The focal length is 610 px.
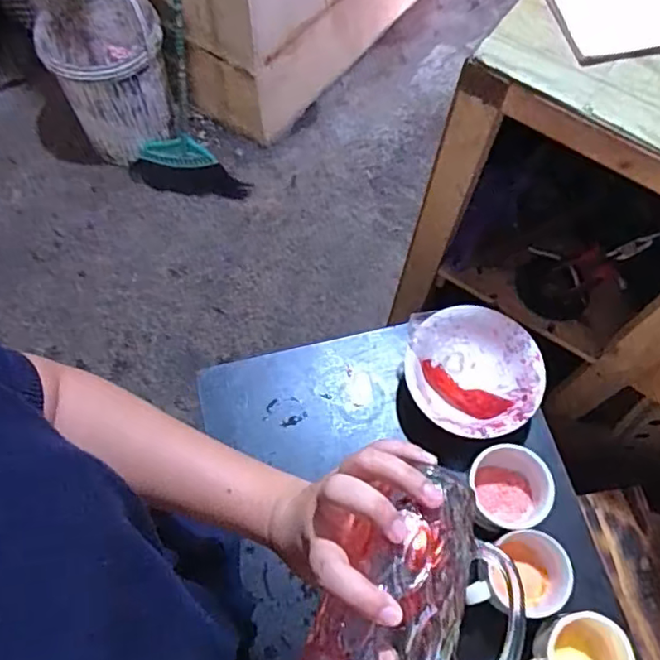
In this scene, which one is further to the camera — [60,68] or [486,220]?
[60,68]

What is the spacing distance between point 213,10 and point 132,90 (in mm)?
266

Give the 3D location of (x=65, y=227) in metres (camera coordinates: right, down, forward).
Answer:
(-0.691, -0.268, 1.586)

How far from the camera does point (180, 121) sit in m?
1.71

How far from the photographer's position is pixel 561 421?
3.051ft

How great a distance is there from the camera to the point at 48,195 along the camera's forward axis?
1.60m

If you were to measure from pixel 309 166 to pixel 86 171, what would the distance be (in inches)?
23.70

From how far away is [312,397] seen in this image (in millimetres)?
728

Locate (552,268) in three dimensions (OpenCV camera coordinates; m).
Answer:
(0.293, -0.080, 0.803)

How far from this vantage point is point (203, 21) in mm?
1412

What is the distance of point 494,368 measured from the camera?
0.73 m

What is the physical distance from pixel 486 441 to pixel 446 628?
35.6 centimetres

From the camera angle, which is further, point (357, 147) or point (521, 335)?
point (357, 147)

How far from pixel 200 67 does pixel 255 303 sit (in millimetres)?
610

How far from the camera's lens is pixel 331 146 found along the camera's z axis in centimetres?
170.0

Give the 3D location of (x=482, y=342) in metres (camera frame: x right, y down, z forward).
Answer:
(0.182, 0.015, 0.728)

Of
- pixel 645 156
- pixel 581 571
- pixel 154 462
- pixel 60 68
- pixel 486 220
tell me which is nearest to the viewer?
pixel 154 462

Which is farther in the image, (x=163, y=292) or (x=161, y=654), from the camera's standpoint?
(x=163, y=292)

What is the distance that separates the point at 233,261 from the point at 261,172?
0.27m

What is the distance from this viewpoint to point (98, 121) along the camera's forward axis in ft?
4.98

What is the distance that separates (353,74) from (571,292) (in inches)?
47.37

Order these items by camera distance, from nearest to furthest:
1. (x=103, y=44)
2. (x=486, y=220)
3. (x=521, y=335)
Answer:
(x=521, y=335)
(x=486, y=220)
(x=103, y=44)

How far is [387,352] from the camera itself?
753 mm
